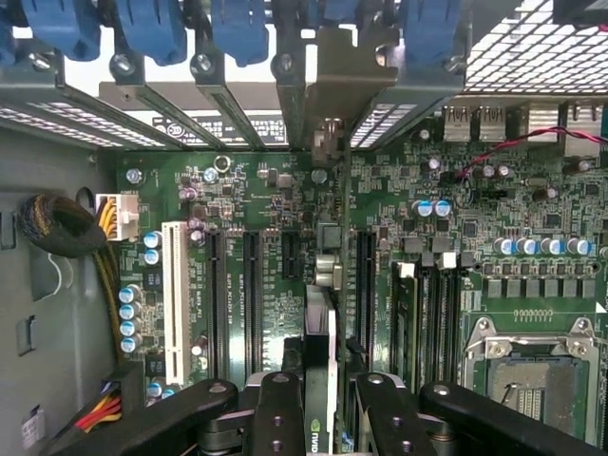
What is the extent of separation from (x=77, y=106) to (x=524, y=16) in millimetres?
129

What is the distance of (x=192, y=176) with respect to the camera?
0.666 feet

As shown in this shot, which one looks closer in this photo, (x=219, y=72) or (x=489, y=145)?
(x=219, y=72)

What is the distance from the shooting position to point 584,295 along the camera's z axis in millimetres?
202

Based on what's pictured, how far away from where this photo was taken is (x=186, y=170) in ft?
0.665

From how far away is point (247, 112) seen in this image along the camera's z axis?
12.7cm

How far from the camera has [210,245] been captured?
0.664 feet

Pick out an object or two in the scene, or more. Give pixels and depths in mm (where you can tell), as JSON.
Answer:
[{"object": "green motherboard", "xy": [238, 190], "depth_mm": 204}, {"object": "gpu", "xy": [322, 381]}]

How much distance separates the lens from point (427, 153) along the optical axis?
201 millimetres

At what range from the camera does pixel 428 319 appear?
0.675 ft

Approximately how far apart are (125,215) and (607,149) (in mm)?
258

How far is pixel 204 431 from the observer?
3.48 inches

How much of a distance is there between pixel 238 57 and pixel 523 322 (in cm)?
20.5

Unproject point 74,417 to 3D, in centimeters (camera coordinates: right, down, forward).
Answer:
(-10.4, 8.5, 16.9)

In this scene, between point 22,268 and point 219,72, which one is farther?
point 22,268

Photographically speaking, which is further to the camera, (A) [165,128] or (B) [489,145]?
(B) [489,145]

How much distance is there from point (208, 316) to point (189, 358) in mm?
25

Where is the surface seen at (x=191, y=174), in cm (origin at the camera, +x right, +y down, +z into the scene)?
(-6.1, -3.2, 20.3)
